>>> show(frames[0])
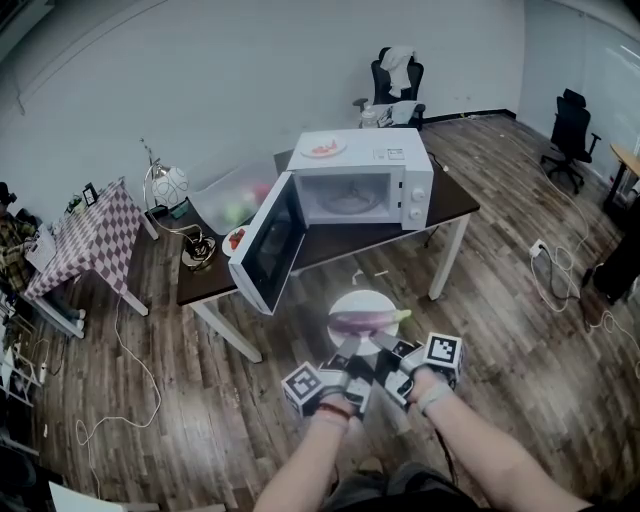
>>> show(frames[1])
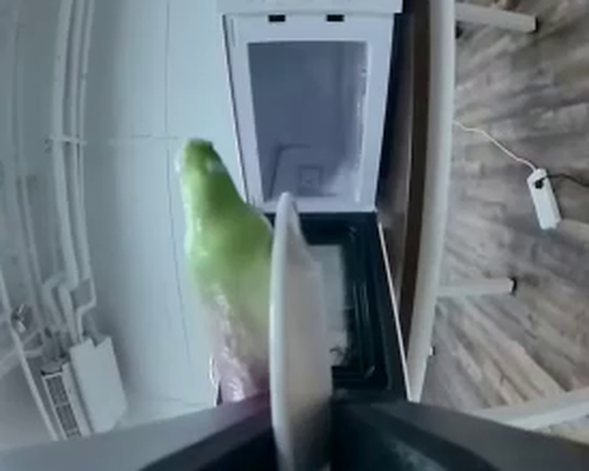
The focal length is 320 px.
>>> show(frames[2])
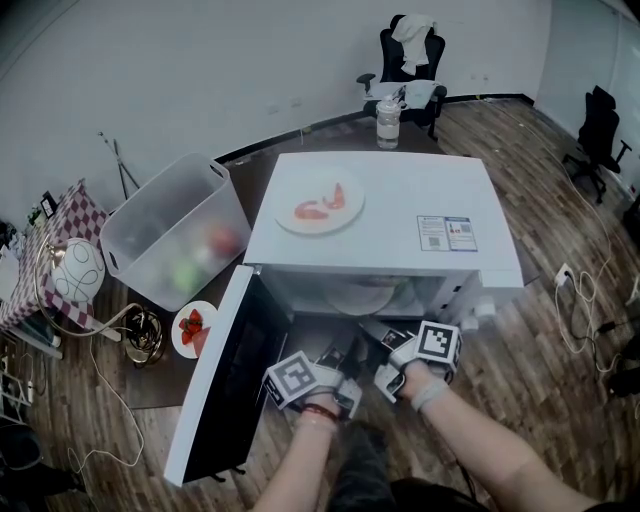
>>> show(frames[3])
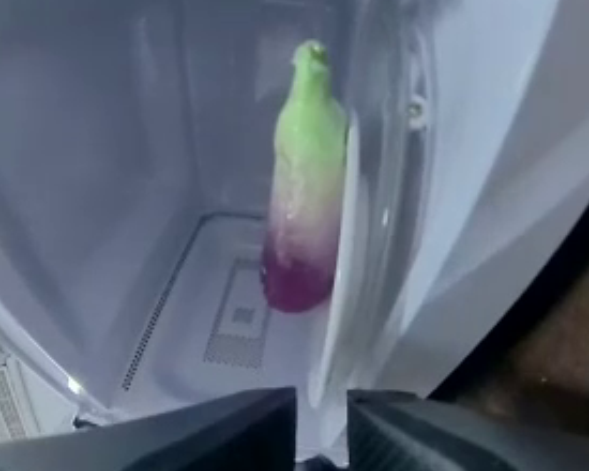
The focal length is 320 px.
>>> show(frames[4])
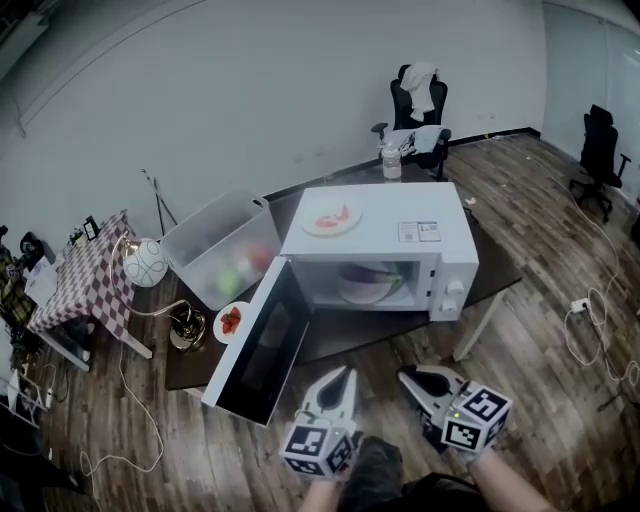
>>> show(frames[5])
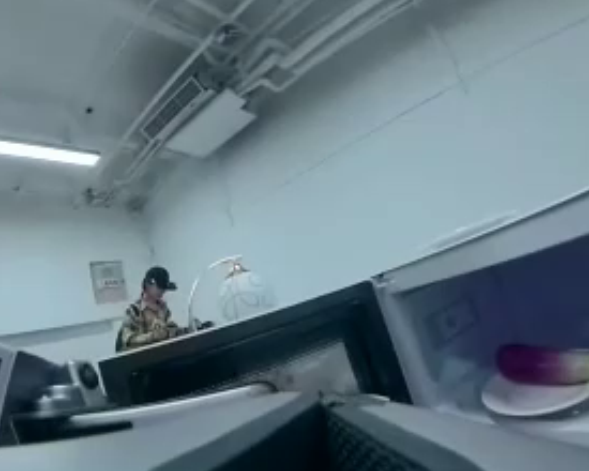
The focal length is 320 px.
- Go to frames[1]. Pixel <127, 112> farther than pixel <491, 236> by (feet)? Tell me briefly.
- Depth difference is 3.3ft.
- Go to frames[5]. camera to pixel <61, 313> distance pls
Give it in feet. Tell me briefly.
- Close to 10.8ft.
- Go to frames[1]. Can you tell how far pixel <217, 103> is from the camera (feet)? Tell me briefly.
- About 8.0ft from the camera.
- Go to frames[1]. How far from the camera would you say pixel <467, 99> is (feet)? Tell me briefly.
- I'd estimate 5.3ft.
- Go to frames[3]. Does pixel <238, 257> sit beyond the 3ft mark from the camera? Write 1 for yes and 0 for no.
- 0
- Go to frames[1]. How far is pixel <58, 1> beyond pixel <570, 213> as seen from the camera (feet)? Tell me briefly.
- 3.7ft, approximately.
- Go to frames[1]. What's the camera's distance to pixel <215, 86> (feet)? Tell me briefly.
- 7.9ft, roughly.
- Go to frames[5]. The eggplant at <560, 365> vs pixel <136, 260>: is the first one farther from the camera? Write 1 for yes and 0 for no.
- 0
